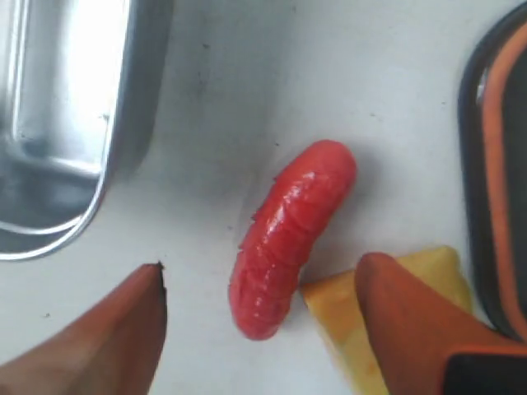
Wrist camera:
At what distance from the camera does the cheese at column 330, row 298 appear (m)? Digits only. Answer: 0.168
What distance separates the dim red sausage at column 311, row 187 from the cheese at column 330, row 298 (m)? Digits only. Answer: 0.049
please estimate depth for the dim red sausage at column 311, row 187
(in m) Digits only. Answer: 0.154
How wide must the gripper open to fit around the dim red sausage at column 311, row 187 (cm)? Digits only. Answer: 2.6
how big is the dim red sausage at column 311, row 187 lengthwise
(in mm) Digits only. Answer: 88
